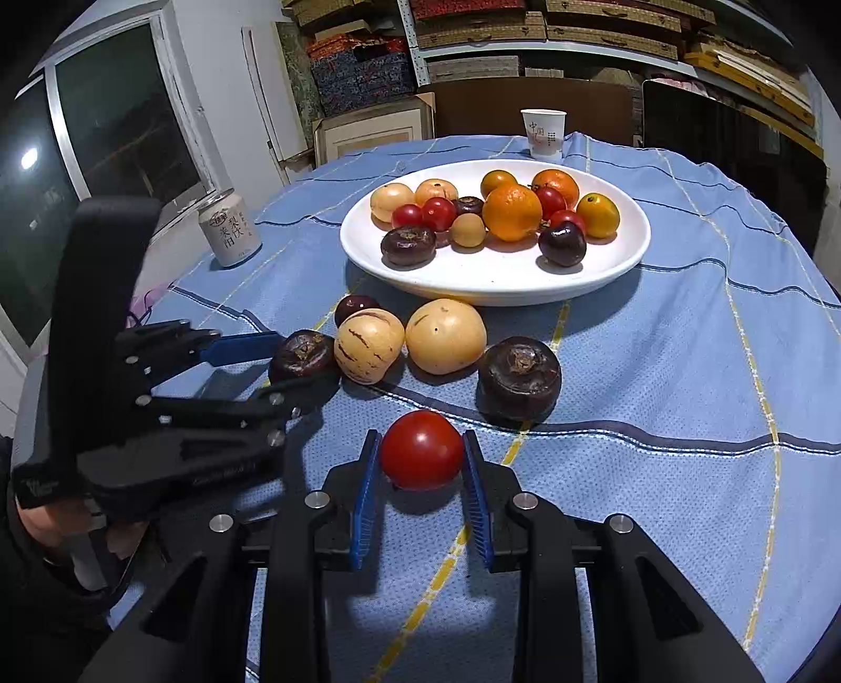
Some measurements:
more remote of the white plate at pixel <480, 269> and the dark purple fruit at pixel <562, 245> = white plate
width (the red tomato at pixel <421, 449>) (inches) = 1.1
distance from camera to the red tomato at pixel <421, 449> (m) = 0.106
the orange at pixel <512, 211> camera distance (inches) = 8.3
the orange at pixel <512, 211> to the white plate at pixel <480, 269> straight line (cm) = 5.0
